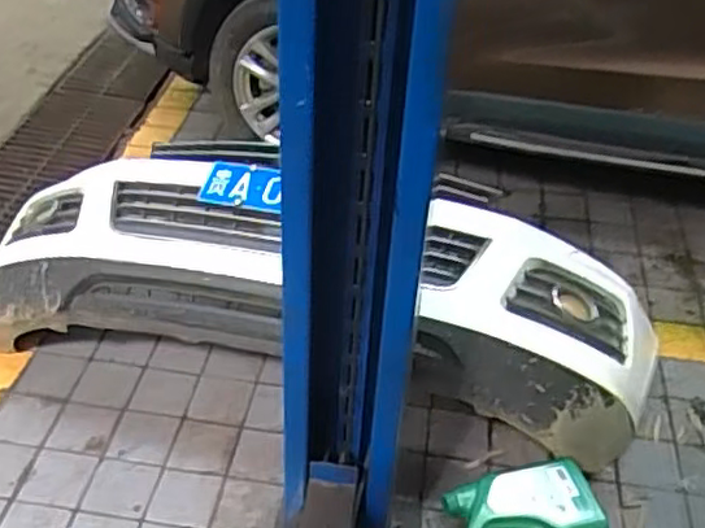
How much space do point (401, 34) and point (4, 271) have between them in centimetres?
134.1

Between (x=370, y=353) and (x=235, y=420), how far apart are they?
760 millimetres

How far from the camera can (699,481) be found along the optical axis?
165.8 cm

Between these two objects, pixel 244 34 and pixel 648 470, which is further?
pixel 244 34

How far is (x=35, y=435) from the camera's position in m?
1.934

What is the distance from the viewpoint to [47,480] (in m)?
1.835

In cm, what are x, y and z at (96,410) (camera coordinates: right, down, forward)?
(-64.6, 37.1, 198.3)

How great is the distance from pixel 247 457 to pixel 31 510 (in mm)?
500

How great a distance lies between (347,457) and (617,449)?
1.990ft

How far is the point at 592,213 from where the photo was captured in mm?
2190

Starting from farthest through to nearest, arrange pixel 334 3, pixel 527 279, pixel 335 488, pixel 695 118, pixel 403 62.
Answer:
pixel 695 118 → pixel 527 279 → pixel 335 488 → pixel 334 3 → pixel 403 62

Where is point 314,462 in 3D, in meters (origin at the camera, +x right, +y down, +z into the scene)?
(-0.070, 0.369, 1.465)

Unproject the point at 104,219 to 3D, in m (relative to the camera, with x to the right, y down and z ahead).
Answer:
(-0.588, -0.104, 1.879)

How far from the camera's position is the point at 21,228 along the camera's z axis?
2.032 metres

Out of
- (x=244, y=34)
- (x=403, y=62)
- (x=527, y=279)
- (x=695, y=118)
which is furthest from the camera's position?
(x=244, y=34)

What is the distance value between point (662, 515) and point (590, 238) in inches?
33.16

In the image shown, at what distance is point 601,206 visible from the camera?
7.112 feet

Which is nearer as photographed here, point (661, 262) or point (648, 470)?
point (648, 470)

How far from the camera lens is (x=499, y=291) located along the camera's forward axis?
5.280 feet

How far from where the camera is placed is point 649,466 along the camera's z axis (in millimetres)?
1699

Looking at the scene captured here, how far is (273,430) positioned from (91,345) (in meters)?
0.565

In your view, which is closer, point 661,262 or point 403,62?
point 403,62

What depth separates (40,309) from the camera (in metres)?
1.853
